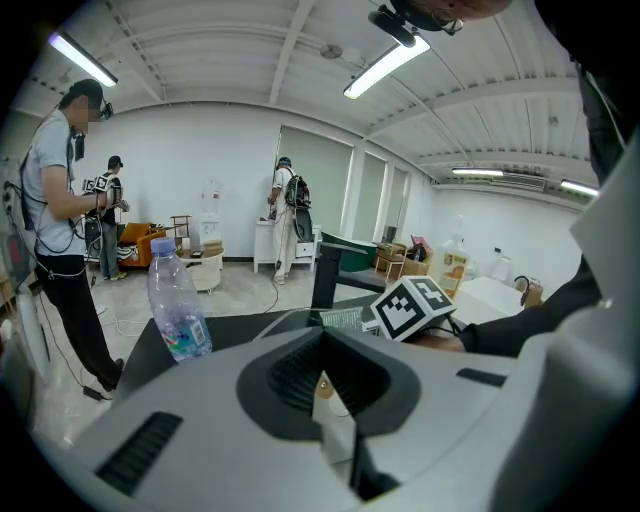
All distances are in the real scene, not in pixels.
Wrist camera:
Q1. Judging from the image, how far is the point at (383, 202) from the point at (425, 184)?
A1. Roughly 6.2 ft

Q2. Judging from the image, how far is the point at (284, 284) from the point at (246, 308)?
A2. Roughly 2.2 ft

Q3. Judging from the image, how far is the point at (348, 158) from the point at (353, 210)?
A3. Roughly 3.7 ft

